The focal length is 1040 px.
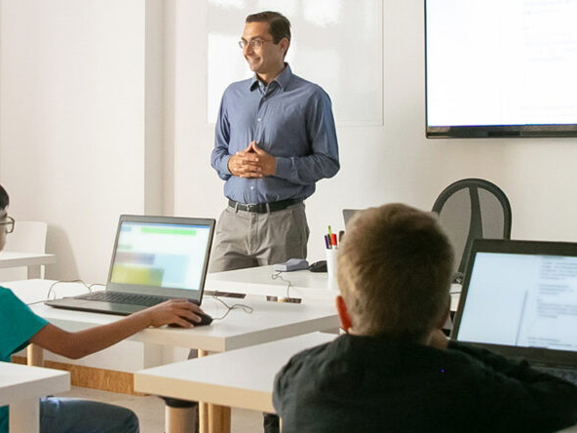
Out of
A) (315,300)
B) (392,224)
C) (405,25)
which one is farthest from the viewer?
(405,25)

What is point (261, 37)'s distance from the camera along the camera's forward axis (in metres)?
4.40

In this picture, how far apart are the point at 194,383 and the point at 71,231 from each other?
4029 mm

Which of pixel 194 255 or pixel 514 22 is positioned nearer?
pixel 194 255

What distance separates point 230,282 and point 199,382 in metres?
1.65

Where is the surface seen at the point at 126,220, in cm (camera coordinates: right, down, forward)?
(-49, 1, 314)

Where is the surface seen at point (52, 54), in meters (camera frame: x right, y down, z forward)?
(-1.35, -0.93, 5.90)

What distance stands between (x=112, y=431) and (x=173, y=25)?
3376 millimetres

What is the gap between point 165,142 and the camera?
5.61 metres

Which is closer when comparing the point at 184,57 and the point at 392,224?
the point at 392,224

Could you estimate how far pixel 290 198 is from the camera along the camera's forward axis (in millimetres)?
4439

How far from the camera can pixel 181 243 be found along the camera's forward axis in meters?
2.98

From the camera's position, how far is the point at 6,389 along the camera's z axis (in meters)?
1.91

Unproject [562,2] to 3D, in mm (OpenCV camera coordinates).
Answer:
(1114, -870, 4294)

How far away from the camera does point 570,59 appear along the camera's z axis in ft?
14.1

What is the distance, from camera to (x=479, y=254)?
2.13m

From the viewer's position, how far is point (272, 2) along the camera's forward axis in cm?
518

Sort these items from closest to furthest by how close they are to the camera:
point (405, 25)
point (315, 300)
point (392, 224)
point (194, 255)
1. point (392, 224)
2. point (194, 255)
3. point (315, 300)
4. point (405, 25)

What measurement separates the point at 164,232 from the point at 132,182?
8.53 feet

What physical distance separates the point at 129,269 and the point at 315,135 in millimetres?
1534

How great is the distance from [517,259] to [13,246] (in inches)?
171

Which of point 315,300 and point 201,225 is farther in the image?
point 315,300

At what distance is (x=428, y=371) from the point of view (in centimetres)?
150
